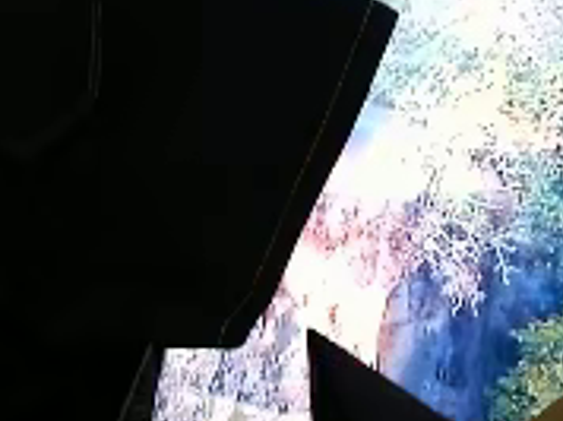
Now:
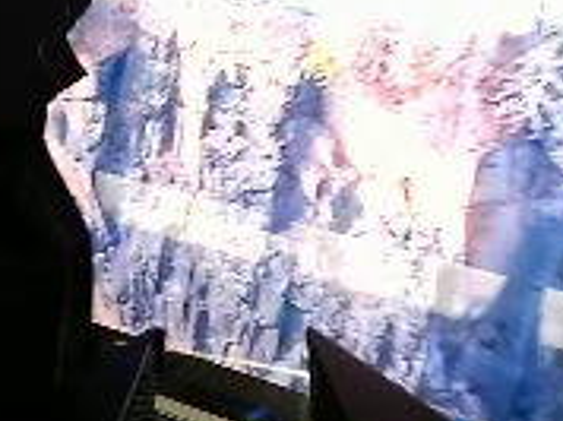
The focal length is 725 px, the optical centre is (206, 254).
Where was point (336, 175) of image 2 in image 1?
[279, 304]
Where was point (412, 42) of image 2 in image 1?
[342, 204]
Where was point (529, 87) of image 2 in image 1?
[425, 238]
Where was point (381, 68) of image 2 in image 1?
[317, 223]
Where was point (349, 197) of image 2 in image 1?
[288, 321]
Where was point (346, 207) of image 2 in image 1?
[285, 329]
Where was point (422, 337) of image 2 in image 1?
out of view
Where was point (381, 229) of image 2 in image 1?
hidden
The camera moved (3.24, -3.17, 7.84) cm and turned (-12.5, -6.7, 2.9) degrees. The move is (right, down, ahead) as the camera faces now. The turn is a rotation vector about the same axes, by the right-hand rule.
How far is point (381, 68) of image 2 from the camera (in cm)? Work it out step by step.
Same point in image 1: (317, 223)
Lens distortion: small
Corrected for the turn = (317, 223) rotated by (12.5, 6.7, -2.9) degrees = (406, 49)
Shift in x = 406 - 381 = 25 px
Pixels from centre = 406 - 206 = 200 px
Depth = (focal length · move right - pixels from centre · move ahead) / shift = (725 · 3.24 - 200 · 7.84) / 25 = (2349 - 1568) / 25 = 781 / 25 = 31.2 cm
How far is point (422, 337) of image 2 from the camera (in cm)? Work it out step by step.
Same point in image 1: out of view, so can't triangulate
Estimated depth ≈ 34.1 cm
